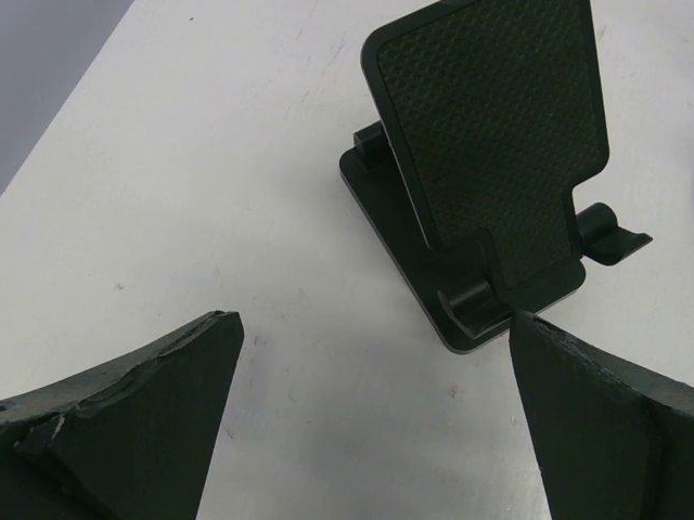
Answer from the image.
quick q: the stand at pixel column 489, row 140 under 20 cm from the cam? (Y/N) -> Y
quick q: the spot at column 622, row 209 under 9 cm from the cam? (Y/N) -> N
Estimate the distance from the camera to the spot at column 581, row 488. -> Depth: 9.3 cm.
Between the spot at column 488, row 277 and the spot at column 175, row 382, which is at greater depth? -> Farther: the spot at column 488, row 277
Please compute the straight-line distance between the stand at pixel column 489, row 140 and the spot at column 581, row 488. -> Roughly 9.8 cm.
Which one is less deep in the scene, the spot at column 401, row 242 or the spot at column 60, row 181? -> The closer one is the spot at column 401, row 242.
How far does the spot at column 308, row 296 lie from the point of view of this shot? -> Maybe 22.8 cm.
